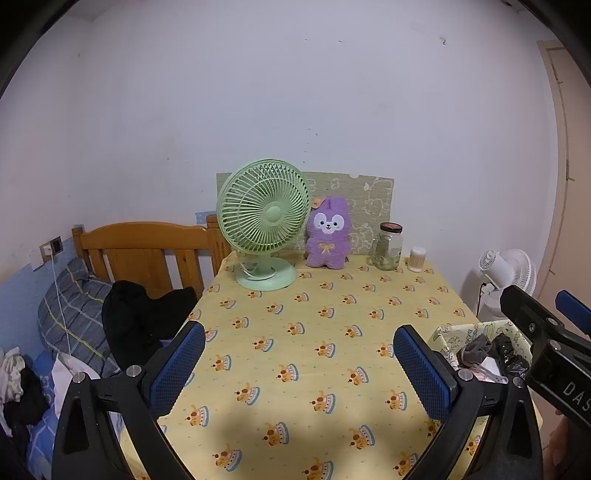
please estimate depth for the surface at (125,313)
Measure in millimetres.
618
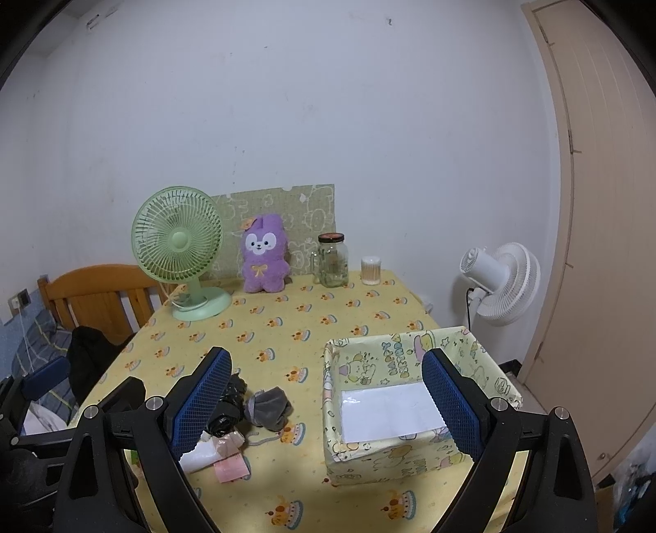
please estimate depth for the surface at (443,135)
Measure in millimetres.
670
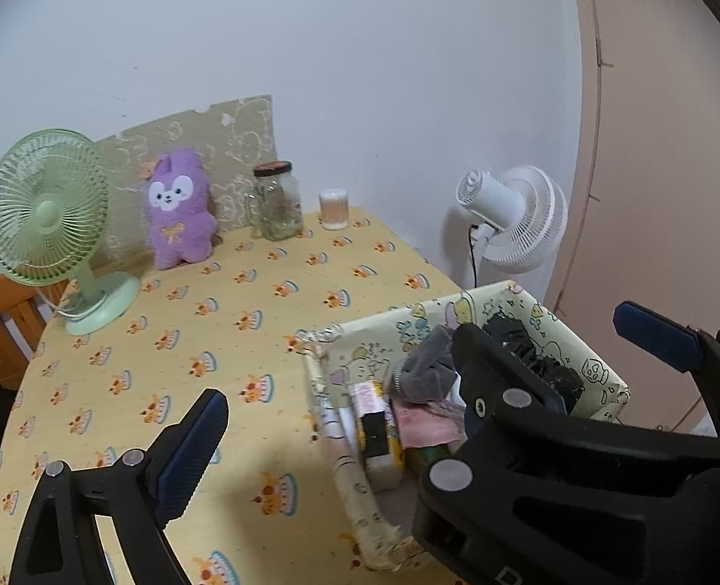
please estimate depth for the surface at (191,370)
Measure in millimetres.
312
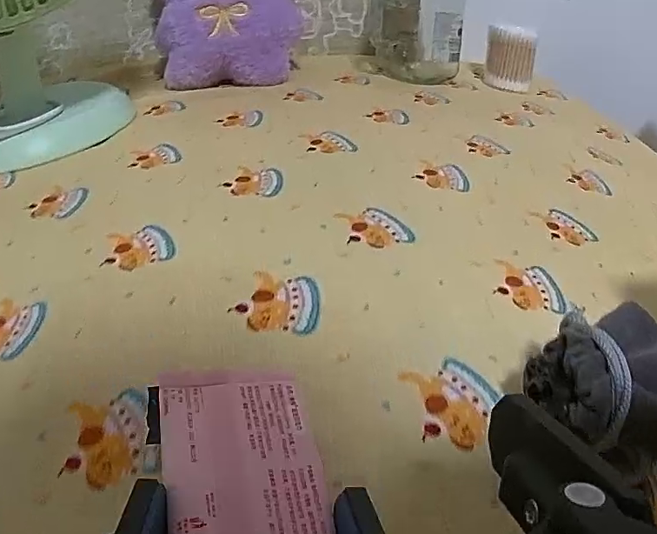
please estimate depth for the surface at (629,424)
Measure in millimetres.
142
